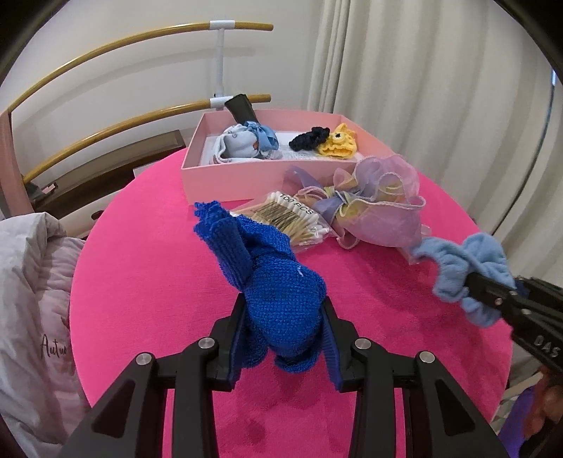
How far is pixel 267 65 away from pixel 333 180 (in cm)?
136.5

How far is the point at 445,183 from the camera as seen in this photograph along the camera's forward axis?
888 mm

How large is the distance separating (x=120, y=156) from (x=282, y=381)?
143.0cm

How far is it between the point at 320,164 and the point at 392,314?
0.164m

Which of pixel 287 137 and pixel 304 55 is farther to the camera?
pixel 304 55

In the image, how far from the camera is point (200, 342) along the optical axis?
7.4 cm

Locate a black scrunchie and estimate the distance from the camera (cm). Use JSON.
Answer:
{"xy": [310, 139], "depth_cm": 33.0}

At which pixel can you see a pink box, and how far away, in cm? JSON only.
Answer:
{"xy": [218, 176], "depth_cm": 22.6}

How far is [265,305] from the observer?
0.317ft

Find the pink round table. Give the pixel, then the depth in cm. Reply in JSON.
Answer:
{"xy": [141, 282], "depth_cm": 17.8}

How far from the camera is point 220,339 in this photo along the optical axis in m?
0.078

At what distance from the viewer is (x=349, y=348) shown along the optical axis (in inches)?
2.93

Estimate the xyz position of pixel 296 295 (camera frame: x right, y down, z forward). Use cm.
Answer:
(0.8, 2.5, 9.9)

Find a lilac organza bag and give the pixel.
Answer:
[380, 208]

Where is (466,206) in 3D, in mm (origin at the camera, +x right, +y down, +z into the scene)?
(951, -175, 834)

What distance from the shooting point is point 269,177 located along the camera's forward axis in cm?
23.1

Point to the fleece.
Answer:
[454, 268]

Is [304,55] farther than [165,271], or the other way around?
[304,55]

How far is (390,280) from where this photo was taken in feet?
0.620

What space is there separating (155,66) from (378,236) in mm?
1433

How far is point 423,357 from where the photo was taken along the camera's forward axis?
0.198 feet
